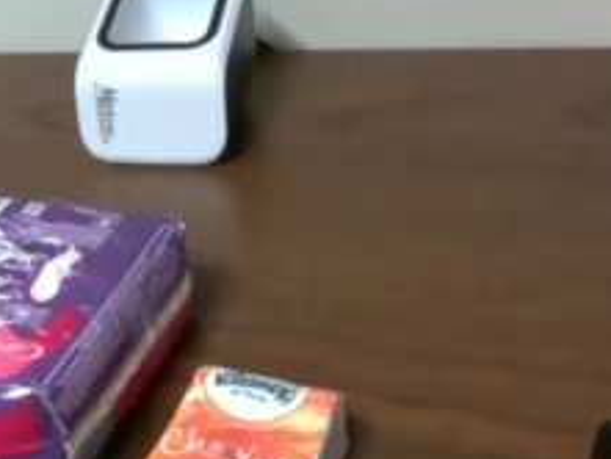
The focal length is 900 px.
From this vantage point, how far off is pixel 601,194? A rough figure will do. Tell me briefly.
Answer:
From where the picture was taken, pixel 601,194 is about 46 centimeters away.
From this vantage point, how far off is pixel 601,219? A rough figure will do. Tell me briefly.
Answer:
From where the picture was taken, pixel 601,219 is about 44 centimeters away.
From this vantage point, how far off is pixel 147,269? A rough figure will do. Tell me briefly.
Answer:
From where the picture was taken, pixel 147,269 is about 34 centimeters away.
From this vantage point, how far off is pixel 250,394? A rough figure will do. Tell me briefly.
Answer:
From where the picture was taken, pixel 250,394 is about 31 centimeters away.
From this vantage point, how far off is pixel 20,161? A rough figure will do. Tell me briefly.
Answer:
From where the picture was taken, pixel 20,161 is about 52 centimeters away.
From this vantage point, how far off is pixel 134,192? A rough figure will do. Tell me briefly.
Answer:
From where the picture was taken, pixel 134,192 is about 49 centimeters away.
